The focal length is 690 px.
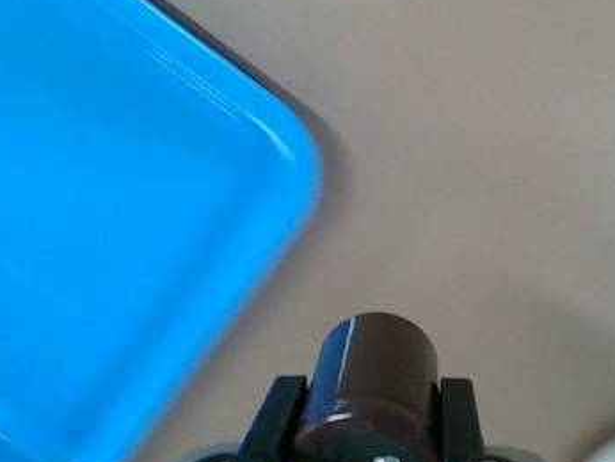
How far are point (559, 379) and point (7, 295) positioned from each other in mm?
284

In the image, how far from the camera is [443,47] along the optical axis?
30.9cm

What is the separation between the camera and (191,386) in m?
0.375

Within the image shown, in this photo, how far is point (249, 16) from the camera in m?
0.323

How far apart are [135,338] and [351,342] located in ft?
0.773

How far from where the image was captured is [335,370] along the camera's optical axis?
0.489 feet

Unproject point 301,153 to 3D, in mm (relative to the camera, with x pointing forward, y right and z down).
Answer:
(302, -2, -34)

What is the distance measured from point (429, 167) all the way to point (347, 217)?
4.7 cm

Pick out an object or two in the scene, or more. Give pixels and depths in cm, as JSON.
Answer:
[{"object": "capacitor", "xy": [370, 414], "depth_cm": 12.9}]

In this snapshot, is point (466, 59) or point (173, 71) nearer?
point (466, 59)

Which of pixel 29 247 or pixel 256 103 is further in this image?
pixel 29 247

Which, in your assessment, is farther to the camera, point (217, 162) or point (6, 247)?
point (6, 247)

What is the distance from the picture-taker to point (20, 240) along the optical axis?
1.221ft

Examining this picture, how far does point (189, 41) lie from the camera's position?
300mm

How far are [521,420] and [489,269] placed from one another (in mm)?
82

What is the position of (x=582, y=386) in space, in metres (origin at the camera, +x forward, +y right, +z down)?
(0.337, 0.138, 0.079)

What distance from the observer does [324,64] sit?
0.321 metres

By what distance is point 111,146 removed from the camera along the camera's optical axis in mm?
350
